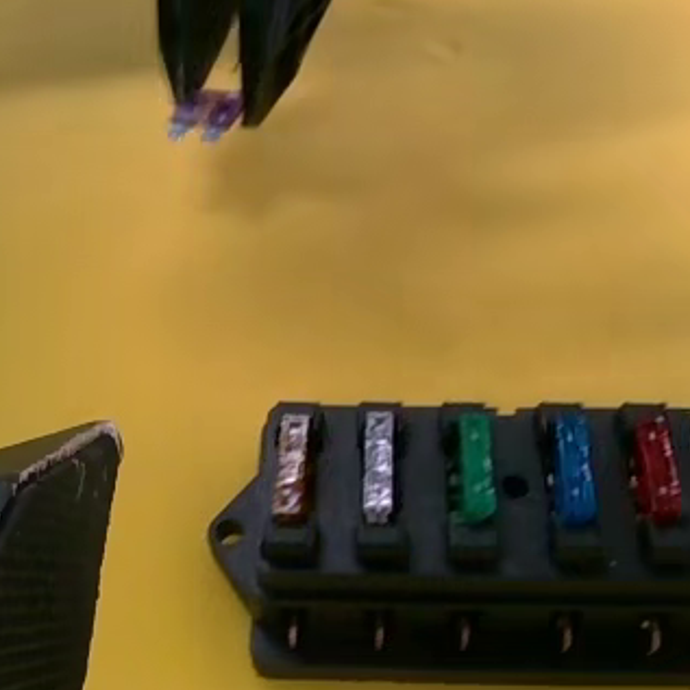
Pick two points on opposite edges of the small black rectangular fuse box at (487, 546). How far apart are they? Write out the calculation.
Real size ≈ 4.9 cm
Endpoints: (486, 681), (489, 409)
Apparent size = √((489 − 486)² + (681 − 409)²) = 272 px
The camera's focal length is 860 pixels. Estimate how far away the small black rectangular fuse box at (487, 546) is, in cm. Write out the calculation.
Depth = focal length × real size ÷ apparent size = 860 × 4.9 ÷ 272 = 15.5 cm
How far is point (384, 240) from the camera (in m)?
0.231
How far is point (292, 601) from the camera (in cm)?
14.5
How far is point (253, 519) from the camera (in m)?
0.171
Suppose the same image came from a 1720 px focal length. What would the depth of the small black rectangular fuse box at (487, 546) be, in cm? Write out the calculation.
Depth = focal length × real size ÷ apparent size = 1720 × 4.9 ÷ 272 = 31.0 cm
